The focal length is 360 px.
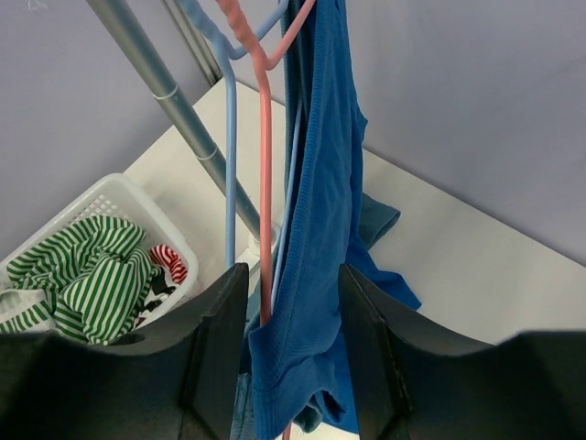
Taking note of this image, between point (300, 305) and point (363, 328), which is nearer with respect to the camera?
point (363, 328)

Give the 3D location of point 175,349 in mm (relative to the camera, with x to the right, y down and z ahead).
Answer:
(-22, 22, 64)

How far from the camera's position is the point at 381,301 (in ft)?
0.33

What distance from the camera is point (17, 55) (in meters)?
0.53

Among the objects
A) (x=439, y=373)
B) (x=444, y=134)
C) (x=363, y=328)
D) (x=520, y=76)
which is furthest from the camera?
(x=444, y=134)

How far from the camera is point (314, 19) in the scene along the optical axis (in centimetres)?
18.5

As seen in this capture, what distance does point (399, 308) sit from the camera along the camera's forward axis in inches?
3.74

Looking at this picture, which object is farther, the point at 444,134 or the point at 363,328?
the point at 444,134

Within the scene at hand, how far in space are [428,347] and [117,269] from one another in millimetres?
474

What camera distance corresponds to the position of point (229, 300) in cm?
10.5

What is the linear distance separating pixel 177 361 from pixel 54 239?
57.1cm

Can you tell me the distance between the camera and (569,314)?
1.464 feet

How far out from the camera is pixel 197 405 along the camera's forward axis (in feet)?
0.24

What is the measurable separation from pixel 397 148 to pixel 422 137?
66 millimetres

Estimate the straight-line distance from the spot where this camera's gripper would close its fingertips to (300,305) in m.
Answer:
0.03

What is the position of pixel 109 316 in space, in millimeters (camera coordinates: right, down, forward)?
(-234, 116, 444)

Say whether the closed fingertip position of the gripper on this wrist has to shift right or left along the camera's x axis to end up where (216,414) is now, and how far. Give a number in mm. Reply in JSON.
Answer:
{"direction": "left", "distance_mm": 18}

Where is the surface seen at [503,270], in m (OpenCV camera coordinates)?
(0.282, 0.064, 0.485)

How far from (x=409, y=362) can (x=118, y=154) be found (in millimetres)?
801

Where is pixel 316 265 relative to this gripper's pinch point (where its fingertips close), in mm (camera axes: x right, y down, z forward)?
(12, 3, 44)

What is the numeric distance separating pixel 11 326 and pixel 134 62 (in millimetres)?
383

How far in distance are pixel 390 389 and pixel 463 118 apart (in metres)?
0.42

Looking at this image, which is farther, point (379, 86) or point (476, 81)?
point (379, 86)

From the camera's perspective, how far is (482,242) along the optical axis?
0.51 m

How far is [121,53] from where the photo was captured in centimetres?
63.4

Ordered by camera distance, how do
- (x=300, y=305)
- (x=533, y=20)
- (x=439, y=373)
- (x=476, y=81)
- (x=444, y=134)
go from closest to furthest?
(x=439, y=373) → (x=300, y=305) → (x=533, y=20) → (x=476, y=81) → (x=444, y=134)

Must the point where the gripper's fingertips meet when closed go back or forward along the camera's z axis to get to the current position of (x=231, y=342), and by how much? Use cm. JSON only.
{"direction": "back", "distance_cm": 4.2}
